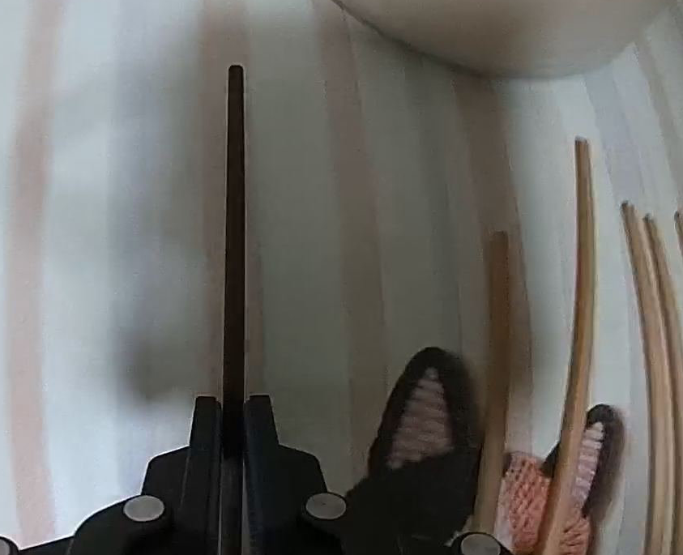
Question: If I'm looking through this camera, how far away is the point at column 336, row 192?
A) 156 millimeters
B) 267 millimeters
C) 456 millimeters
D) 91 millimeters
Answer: A)

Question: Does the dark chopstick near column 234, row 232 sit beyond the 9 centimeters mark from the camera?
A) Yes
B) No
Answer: A)

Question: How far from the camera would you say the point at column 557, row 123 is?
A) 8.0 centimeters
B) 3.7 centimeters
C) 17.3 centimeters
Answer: C)

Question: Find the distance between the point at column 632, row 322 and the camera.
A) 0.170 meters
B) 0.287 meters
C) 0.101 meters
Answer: A)

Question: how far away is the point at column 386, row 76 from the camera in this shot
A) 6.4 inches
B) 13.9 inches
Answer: A)

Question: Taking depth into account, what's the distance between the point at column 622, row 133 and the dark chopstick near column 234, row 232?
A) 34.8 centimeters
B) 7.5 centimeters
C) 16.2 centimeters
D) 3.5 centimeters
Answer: C)

